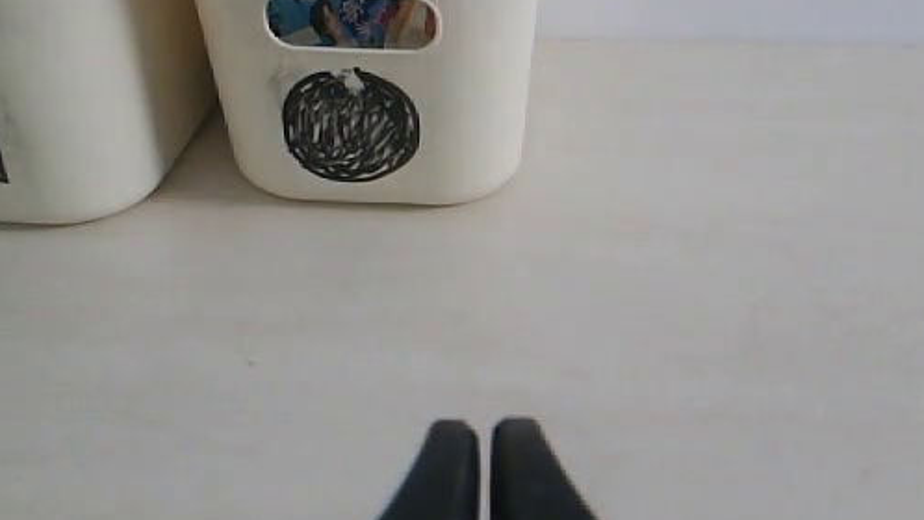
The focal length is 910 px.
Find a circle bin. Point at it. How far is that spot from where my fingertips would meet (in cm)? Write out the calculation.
Where the fingertips would meet: pixel (494, 480), depth ≈ 12.0 cm
Circle bin: pixel (449, 95), depth ≈ 43.6 cm
Forward = object depth - fingertip depth = 43.6 - 12.0 = 31.6 cm
Right of the fingertips ≈ -2.3 cm
Down from the fingertips ≈ -10.0 cm
Total distance = sqrt(forward^2 + right^2 + down^2) = sqrt(31.6^2 + (-2.3)^2 + (-10.0)^2) = 33.2 cm
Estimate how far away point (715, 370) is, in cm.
38.5
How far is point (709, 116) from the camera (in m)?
0.570
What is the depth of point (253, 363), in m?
0.385
